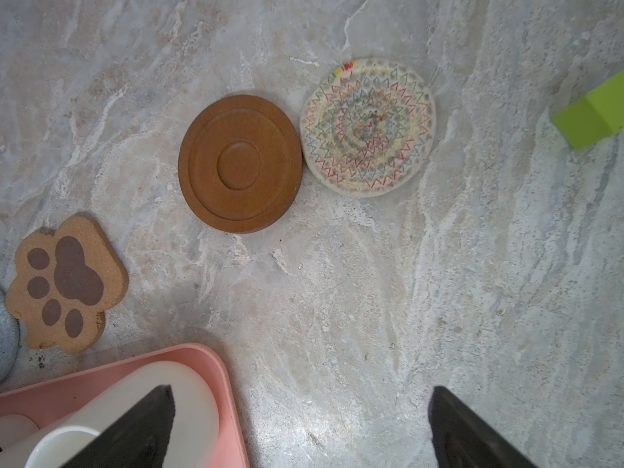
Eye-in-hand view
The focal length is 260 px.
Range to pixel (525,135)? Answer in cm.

21.9 centimeters

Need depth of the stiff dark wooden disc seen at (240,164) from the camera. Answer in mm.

229 millimeters

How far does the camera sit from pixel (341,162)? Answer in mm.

224 millimeters

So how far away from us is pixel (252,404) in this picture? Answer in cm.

21.4 centimeters

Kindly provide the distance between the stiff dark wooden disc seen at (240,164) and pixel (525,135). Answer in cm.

22.7 centimeters

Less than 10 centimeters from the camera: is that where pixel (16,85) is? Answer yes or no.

no

